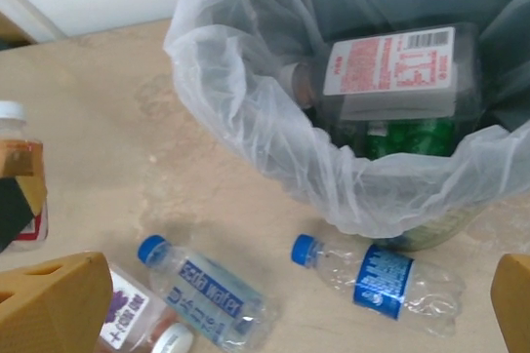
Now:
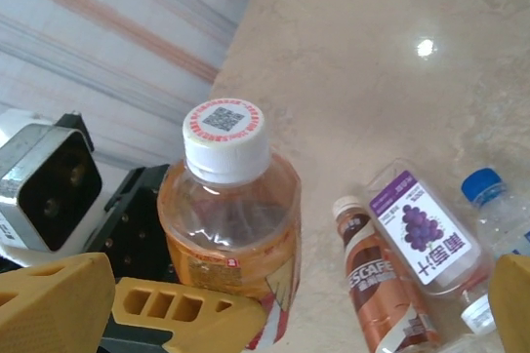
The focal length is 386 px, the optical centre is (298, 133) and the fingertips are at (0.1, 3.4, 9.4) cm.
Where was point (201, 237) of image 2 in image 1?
out of view
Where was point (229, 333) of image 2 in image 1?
out of view
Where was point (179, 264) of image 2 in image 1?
out of view
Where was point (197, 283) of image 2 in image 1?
out of view
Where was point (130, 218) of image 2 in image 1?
out of view
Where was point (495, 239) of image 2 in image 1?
[161, 284]
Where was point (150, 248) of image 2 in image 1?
out of view
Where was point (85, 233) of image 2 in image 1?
out of view
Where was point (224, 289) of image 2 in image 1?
out of view
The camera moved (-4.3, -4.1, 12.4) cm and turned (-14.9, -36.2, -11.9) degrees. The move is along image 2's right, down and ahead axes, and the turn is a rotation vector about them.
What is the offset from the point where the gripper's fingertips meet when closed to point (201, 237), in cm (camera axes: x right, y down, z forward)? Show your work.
In image 1: out of view, so can't triangulate
Depth by eye ≈ 14.7 cm
Right of the camera = (x - centre x) * depth / focal length = (201 - 298) * 14.7 / 386 = -3.7 cm
Down from the camera = (y - centre y) * depth / focal length = (237 - 133) * 14.7 / 386 = 4.0 cm
Offset = (right, down, depth) - fingertips = (-3.7, 4.0, 14.7) - (0.1, 3.4, 9.4) = (-3.8, 0.6, 5.3) cm
Between the fingers? no
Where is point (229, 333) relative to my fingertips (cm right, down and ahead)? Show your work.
In image 1: out of view, so can't triangulate
Depth by eye ≈ 15.7 cm
Right of the camera ≈ -2.8 cm
Down from the camera ≈ 8.3 cm
Offset = (right, down, depth) - fingertips = (-2.8, 8.3, 15.7) - (0.1, 3.4, 9.4) = (-2.9, 4.9, 6.3) cm
Between the fingers? no
